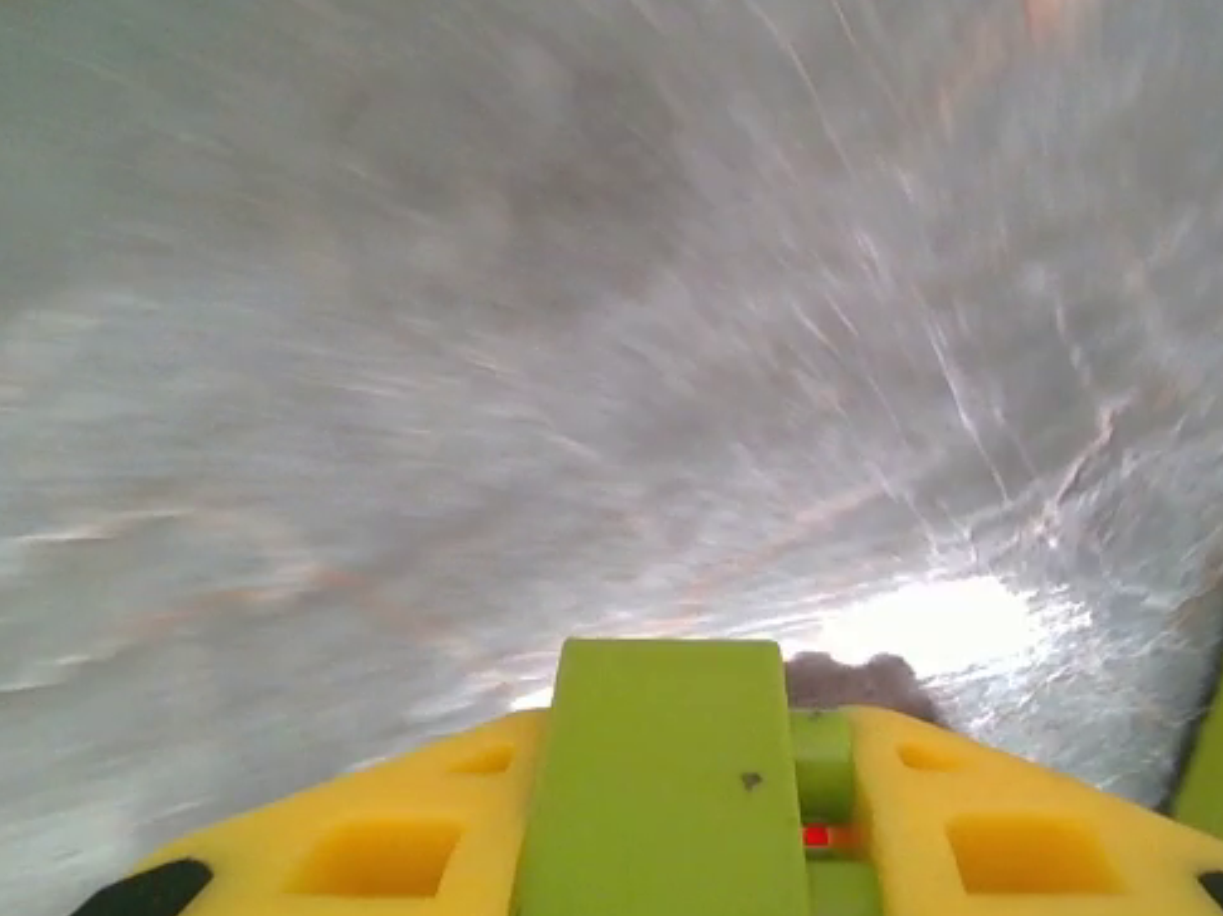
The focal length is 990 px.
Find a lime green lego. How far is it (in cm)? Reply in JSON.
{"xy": [655, 856], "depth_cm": 6.9}
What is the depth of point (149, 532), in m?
0.160
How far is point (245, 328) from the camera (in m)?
0.154
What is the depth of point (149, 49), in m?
0.144
